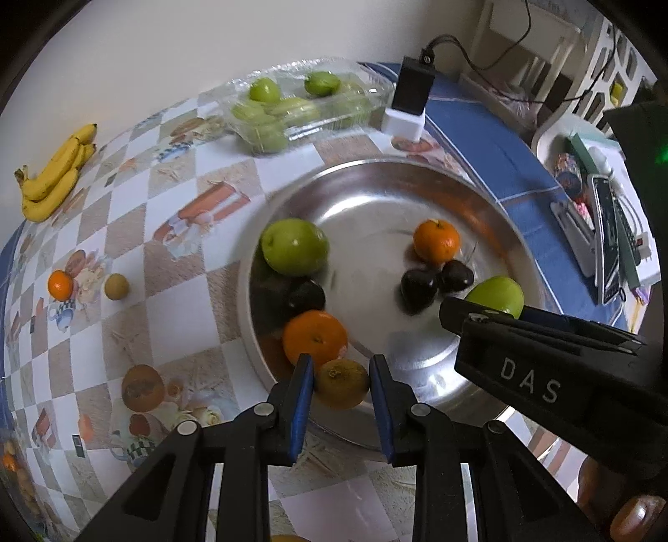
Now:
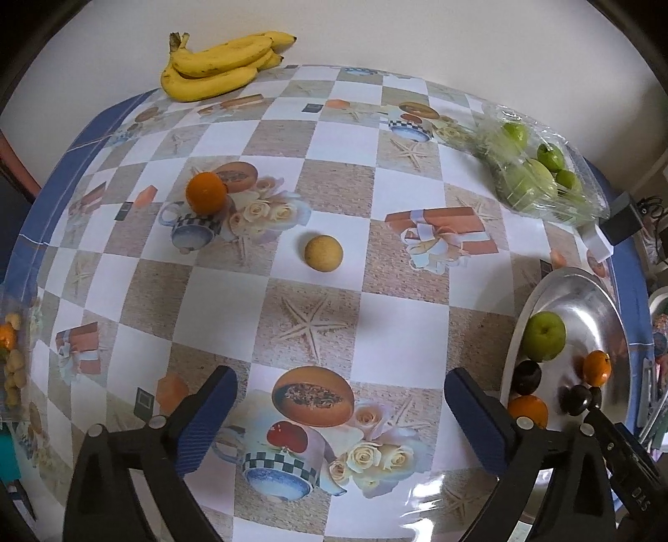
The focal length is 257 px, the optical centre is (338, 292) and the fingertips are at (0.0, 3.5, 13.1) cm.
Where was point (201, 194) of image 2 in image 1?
[56, 288]
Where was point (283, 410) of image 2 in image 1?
[130, 406]
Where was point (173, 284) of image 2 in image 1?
[65, 355]
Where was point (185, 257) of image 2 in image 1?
[66, 334]
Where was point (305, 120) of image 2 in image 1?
[106, 193]
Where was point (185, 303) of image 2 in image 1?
[73, 363]
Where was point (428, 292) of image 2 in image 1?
[188, 271]
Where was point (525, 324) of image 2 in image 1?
[255, 249]
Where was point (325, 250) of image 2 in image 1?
[111, 284]
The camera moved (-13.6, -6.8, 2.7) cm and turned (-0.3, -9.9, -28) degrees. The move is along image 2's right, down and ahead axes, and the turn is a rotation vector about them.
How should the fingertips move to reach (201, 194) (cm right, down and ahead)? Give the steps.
Match in image 1: (56, 288)
Lens distortion: too large to triangulate
Estimated depth ≈ 16.7 cm
Right of the camera ≈ -10.5 cm
Down from the camera ≈ -7.6 cm
Offset = (right, down, depth) − fingertips = (-10.5, -7.6, 16.7) − (0.0, 3.5, 13.1) = (-10.5, -11.1, 3.6) cm
Between the fingers? no
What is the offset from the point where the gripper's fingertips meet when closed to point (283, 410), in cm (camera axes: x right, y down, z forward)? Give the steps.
Match in image 1: (130, 406)
Lens distortion: too large to triangulate
Estimated depth ≈ 15.1 cm
Right of the camera ≈ -3.6 cm
Down from the camera ≈ 7.6 cm
Offset = (right, down, depth) − fingertips = (-3.6, 7.6, 15.1) − (0.0, 3.5, 13.1) = (-3.6, 4.1, 2.0) cm
Between the fingers? no
